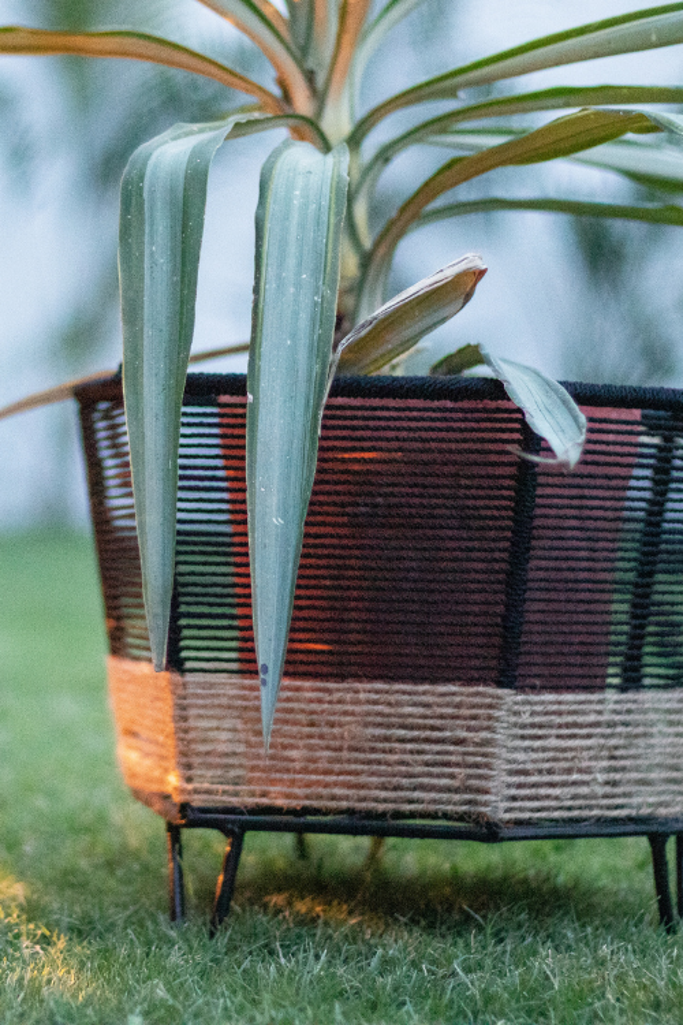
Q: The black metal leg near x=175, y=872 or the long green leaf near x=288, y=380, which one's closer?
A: The long green leaf
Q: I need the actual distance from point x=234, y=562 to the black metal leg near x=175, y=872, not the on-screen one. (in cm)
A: 20.1 cm
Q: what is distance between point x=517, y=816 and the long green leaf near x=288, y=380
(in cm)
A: 29.0 cm
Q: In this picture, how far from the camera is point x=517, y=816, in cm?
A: 81.4 cm
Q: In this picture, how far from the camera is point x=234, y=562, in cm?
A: 82.5 cm
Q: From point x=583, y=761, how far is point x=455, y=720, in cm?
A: 8.3 cm
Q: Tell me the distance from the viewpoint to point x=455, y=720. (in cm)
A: 81.3 cm
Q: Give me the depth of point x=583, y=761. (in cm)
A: 82.8 cm
